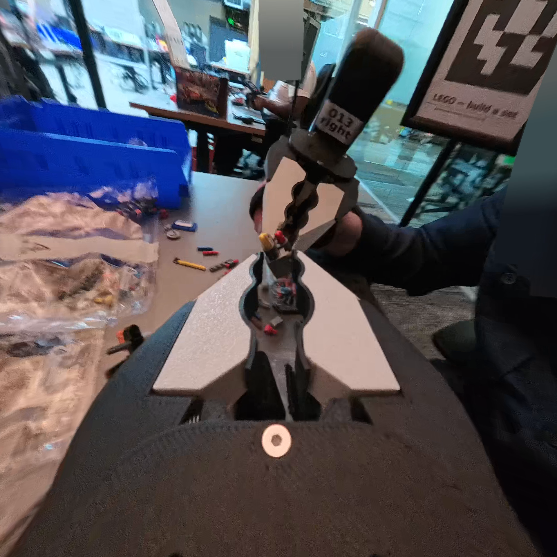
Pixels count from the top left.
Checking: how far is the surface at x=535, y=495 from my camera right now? around 0.221 metres
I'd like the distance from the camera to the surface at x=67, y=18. around 2.502 metres
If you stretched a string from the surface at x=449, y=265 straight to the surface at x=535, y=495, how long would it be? around 0.270 metres
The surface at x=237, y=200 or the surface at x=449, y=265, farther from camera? the surface at x=237, y=200
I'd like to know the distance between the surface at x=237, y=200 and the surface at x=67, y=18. around 3.939 metres
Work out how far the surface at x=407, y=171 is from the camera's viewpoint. around 3.935 metres
